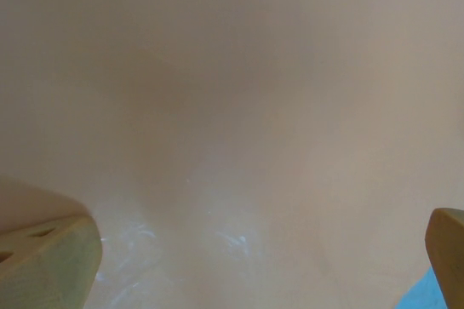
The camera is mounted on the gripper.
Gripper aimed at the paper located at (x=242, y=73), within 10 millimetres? no
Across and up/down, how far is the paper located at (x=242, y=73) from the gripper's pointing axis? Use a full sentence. To line the gripper up with the paper located at (x=242, y=73) in its own frame, it should move 0.6 centimetres to the left and 3.1 centimetres up.
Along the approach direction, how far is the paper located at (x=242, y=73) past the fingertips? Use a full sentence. Depth-wise, along the approach, the paper located at (x=242, y=73) lies in front of the fingers by 3.9 centimetres.
